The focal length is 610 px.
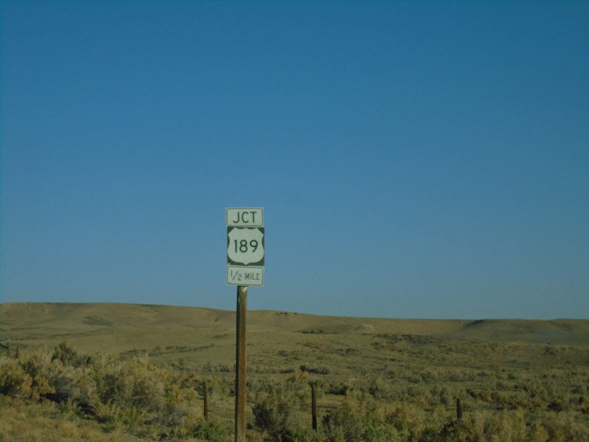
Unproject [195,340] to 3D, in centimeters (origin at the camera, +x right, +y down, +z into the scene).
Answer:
(-1088, 1309, 6675)

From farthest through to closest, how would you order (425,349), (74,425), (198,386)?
1. (425,349)
2. (198,386)
3. (74,425)

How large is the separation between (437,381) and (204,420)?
23.0 m

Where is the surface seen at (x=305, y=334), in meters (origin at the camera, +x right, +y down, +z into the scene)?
(1.27, 13.58, 72.75)

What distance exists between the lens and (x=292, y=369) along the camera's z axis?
43312mm

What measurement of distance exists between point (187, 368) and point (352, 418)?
95.0 ft

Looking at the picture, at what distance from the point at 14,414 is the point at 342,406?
788 centimetres

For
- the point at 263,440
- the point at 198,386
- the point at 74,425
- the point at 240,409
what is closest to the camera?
the point at 240,409

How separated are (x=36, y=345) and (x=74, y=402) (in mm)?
40678

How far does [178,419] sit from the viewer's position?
14953mm

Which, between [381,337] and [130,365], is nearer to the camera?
[130,365]

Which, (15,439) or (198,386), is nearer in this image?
(15,439)

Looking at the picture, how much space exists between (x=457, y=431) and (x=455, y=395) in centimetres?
1347

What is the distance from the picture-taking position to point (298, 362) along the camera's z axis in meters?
50.3

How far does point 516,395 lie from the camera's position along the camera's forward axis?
2653cm

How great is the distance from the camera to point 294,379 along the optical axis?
1252 inches

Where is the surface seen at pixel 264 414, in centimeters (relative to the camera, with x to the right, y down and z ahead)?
(-82, 527, 1656)

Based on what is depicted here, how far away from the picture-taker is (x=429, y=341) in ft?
225

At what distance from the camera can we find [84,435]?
11.3 metres

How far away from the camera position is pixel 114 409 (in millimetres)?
14680

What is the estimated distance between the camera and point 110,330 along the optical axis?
75.4 metres

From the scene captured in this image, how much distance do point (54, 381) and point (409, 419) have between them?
10.3 m

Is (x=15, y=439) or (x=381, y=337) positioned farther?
(x=381, y=337)
